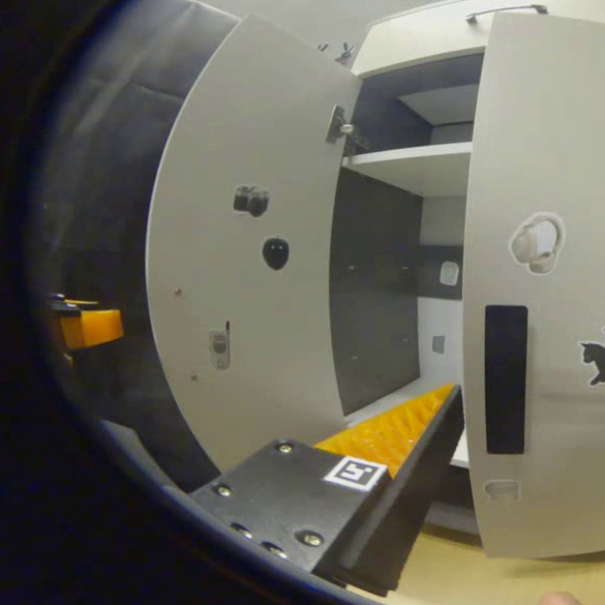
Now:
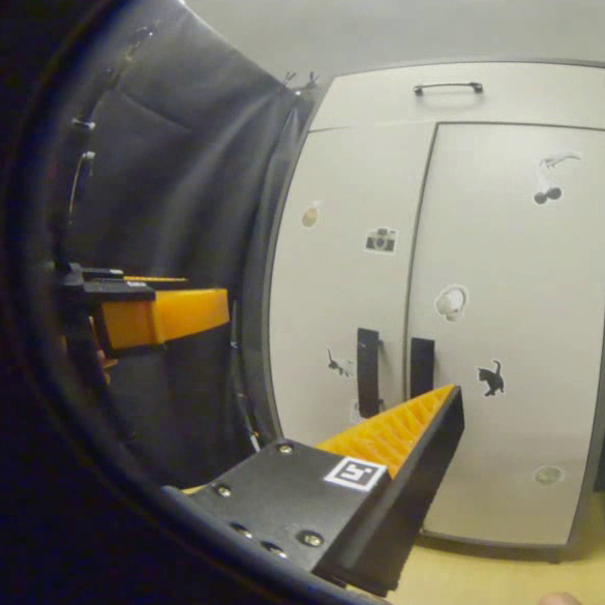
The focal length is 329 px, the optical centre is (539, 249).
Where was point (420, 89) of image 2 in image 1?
[473, 17]
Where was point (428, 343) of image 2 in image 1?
[516, 312]
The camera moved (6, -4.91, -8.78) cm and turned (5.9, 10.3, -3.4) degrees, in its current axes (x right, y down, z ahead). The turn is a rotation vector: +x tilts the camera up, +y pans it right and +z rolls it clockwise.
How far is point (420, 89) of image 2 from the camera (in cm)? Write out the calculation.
Match in image 1: (473, 17)
Lens distortion: too large to triangulate
Depth ≈ 47.3 cm
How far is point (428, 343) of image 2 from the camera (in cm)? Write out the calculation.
Match in image 1: (516, 312)
Lens distortion: too large to triangulate
Depth ≈ 38.4 cm
